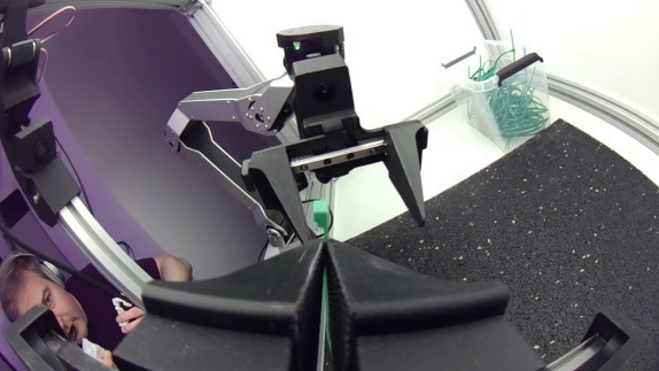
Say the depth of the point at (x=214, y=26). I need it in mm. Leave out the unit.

630

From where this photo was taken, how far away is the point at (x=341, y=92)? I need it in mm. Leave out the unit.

199

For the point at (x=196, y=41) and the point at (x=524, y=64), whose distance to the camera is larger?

point at (x=196, y=41)

